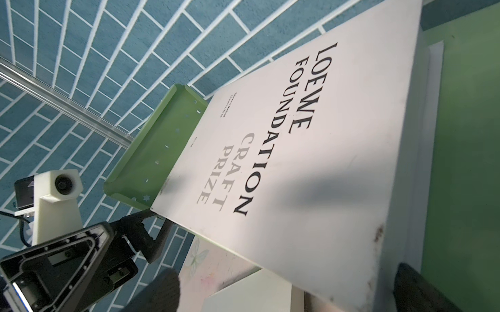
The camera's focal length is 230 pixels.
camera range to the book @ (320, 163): 12.1 centimeters
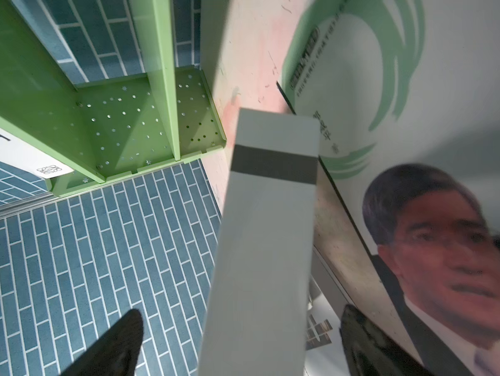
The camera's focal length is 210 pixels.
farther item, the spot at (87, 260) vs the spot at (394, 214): the spot at (87, 260)
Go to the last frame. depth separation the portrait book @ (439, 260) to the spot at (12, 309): 53.2 centimeters
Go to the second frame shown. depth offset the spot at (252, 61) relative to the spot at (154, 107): -17.5 centimeters
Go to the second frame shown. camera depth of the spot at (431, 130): 10.2 centimeters
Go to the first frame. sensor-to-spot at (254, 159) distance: 17.7 centimeters
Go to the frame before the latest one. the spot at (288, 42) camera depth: 31.9 centimeters
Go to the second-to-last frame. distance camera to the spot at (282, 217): 12.4 centimeters
